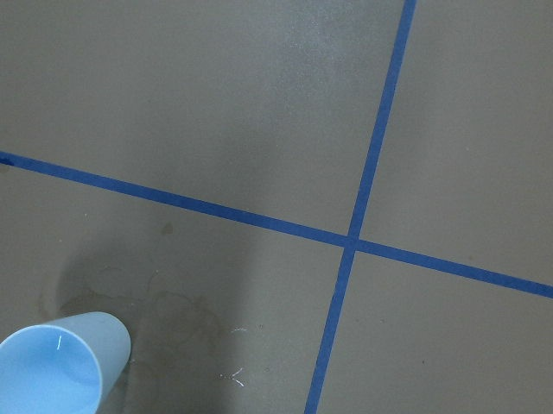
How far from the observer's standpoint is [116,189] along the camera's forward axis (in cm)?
33.7

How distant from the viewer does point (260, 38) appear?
1.117ft

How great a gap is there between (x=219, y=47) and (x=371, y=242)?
0.210 metres

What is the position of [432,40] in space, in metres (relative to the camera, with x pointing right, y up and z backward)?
(0.134, 0.142, -0.341)

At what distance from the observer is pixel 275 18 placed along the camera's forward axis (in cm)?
34.1

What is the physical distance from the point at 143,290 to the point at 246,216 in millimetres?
107

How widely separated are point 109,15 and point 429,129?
0.290m

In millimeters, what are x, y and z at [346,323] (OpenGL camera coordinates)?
(59, -100, -337)

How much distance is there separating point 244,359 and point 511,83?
32.8cm

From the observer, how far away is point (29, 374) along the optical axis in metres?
0.291

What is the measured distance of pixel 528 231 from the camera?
0.339m

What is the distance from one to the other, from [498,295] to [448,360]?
7.0cm

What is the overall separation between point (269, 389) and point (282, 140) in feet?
0.692

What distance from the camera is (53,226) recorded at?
0.336 metres

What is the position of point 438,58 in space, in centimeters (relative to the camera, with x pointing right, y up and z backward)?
(13.9, 12.7, -34.1)

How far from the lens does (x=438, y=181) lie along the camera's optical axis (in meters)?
0.339

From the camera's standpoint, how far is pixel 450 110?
34.0 cm

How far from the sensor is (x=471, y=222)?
339 mm
